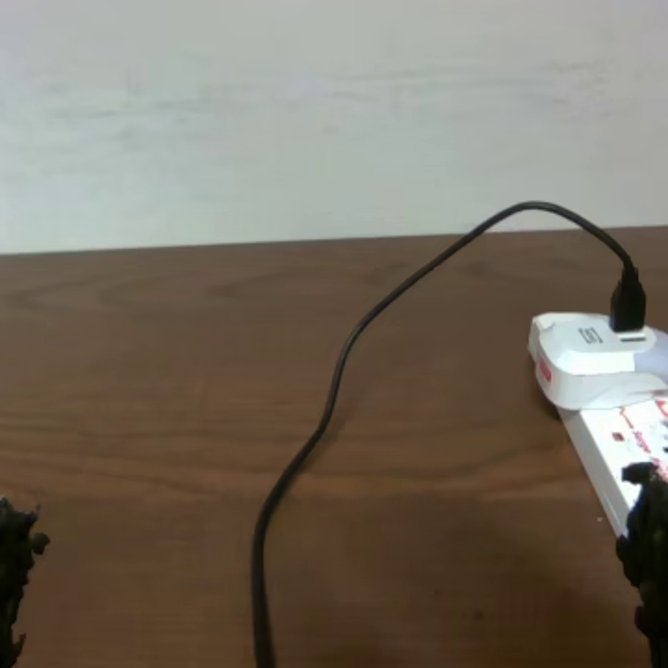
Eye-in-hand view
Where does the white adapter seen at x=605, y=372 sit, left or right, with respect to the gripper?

Right

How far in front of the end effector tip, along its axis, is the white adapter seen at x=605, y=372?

21.1 cm

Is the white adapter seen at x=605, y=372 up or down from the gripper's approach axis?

Down

